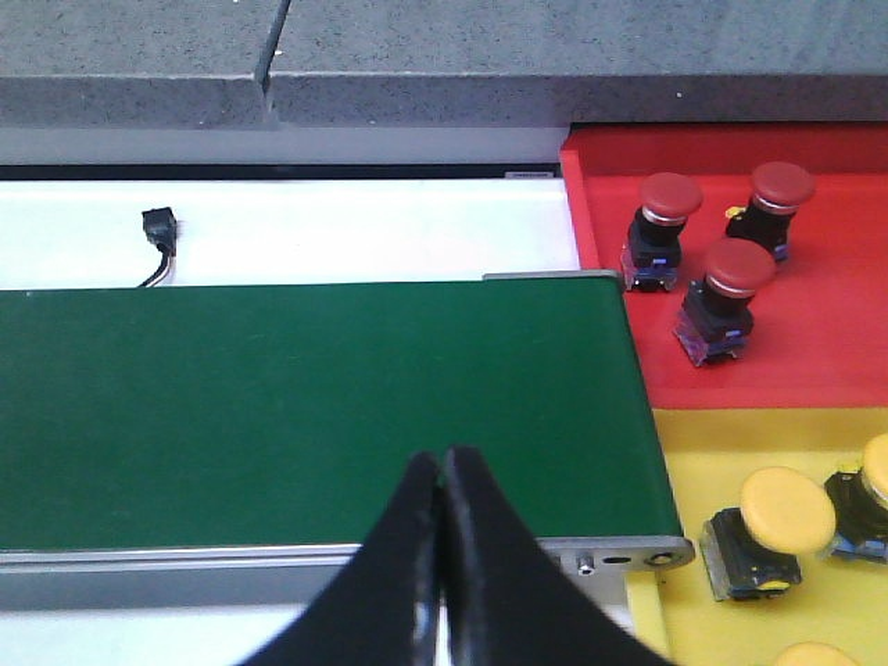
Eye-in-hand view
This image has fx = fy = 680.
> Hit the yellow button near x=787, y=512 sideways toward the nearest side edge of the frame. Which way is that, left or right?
right
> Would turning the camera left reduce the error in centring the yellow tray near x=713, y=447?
no
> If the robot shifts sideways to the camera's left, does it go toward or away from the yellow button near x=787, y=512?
away from
